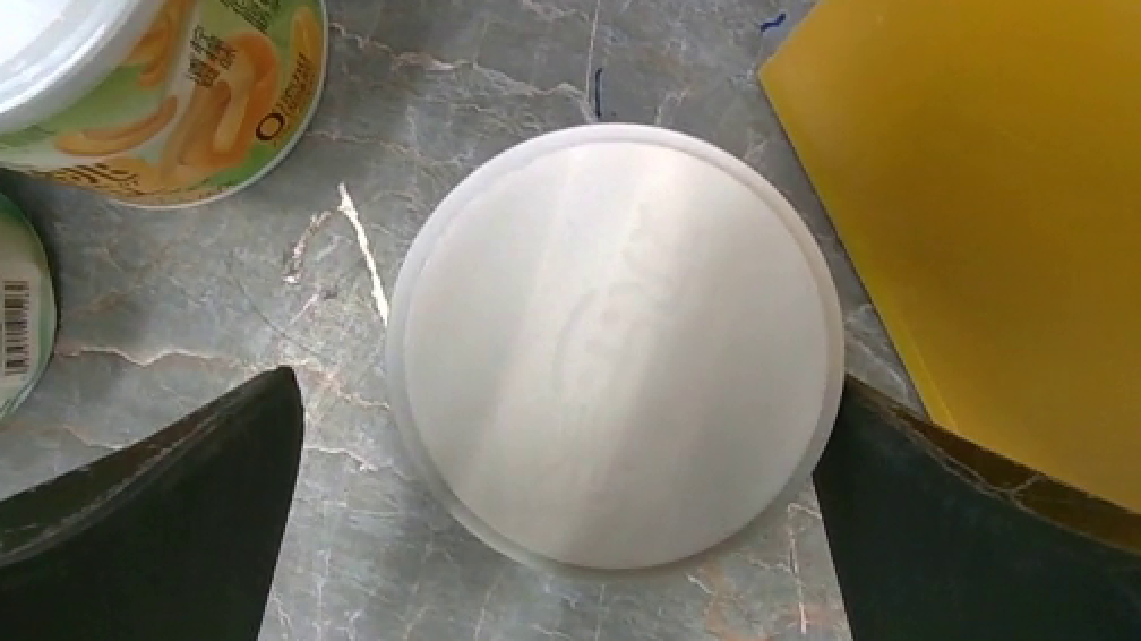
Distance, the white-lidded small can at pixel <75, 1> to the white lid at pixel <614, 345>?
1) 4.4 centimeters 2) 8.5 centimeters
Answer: 2
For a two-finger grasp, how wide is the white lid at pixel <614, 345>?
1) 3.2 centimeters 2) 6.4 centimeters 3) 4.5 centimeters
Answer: 2
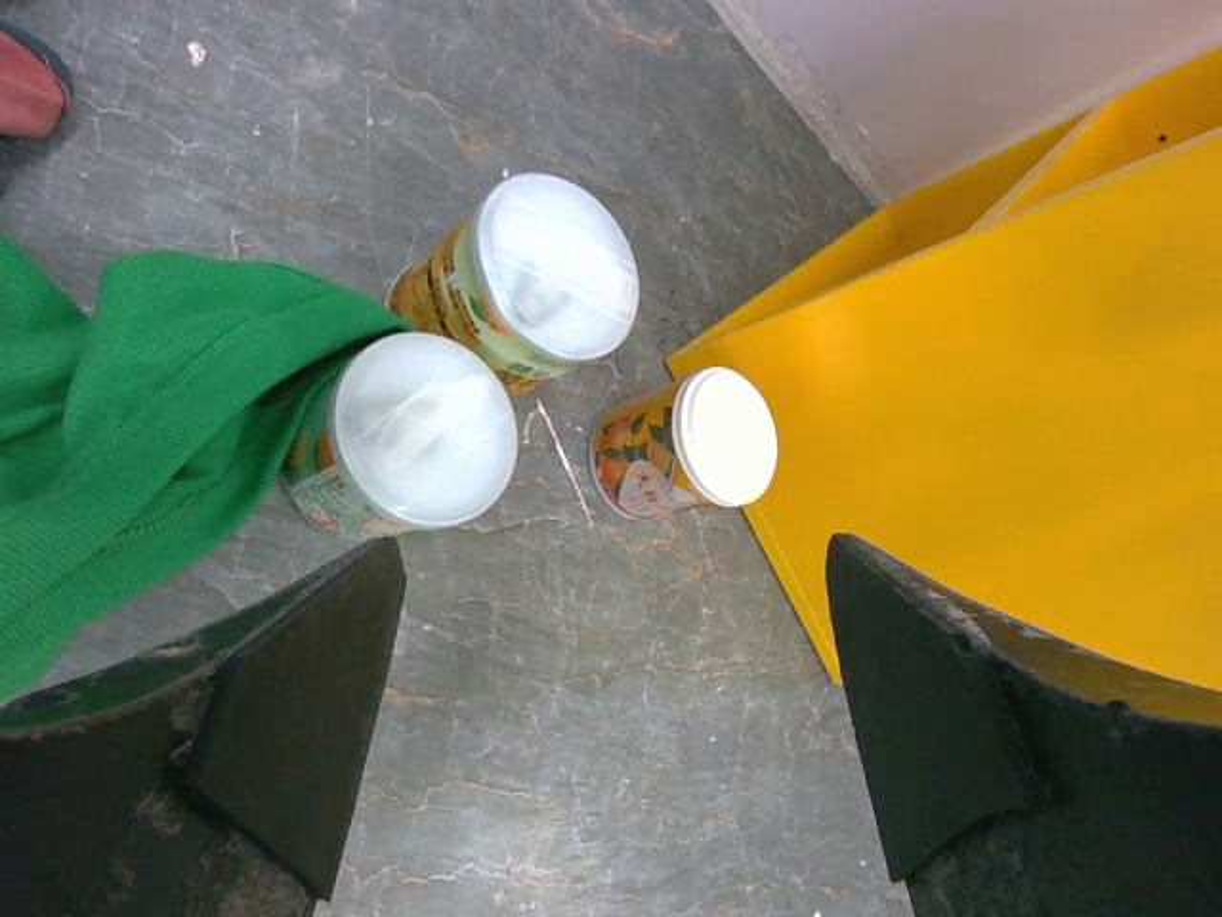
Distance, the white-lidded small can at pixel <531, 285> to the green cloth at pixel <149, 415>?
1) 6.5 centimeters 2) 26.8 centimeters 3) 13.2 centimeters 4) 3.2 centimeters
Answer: 3
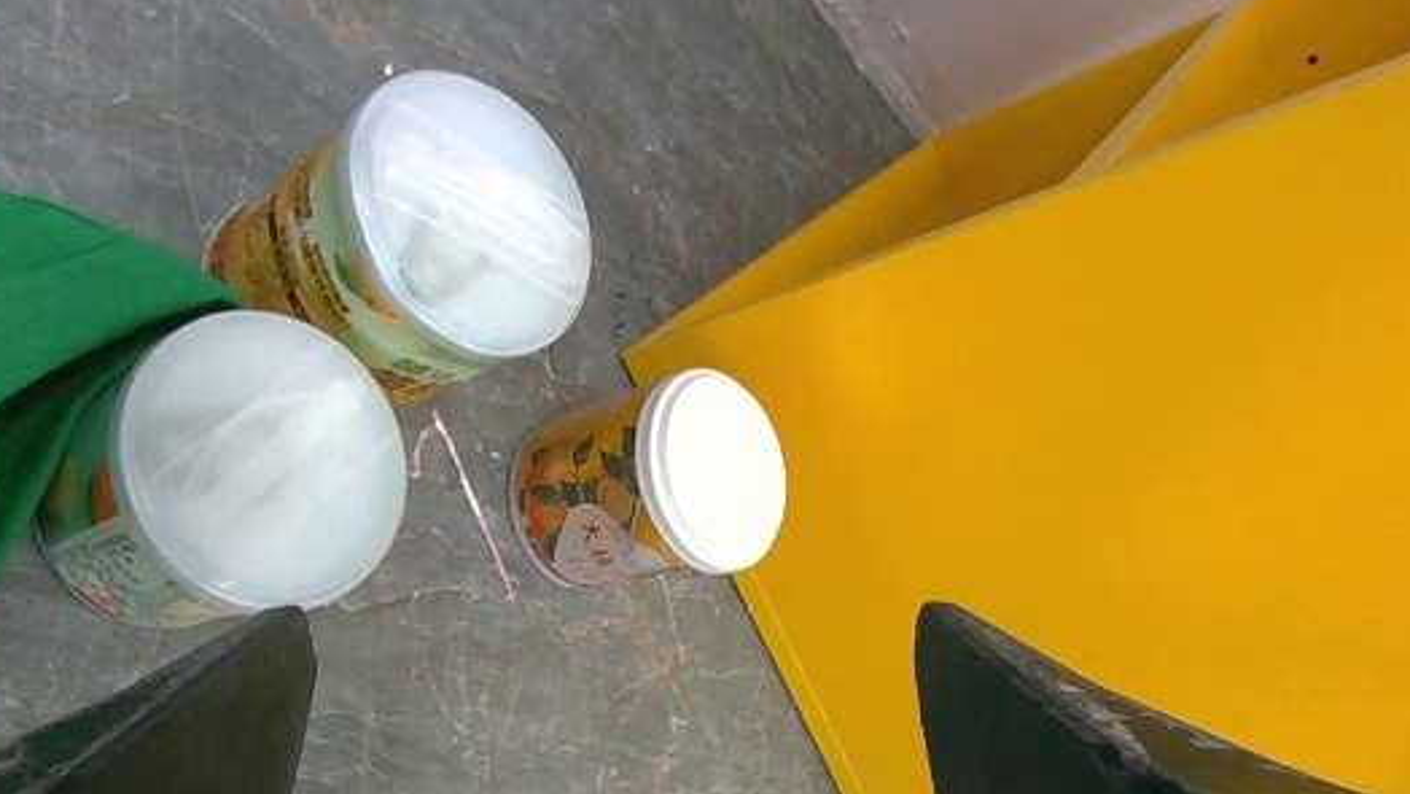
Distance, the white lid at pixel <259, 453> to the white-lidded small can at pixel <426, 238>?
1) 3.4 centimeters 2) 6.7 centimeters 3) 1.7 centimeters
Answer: 2
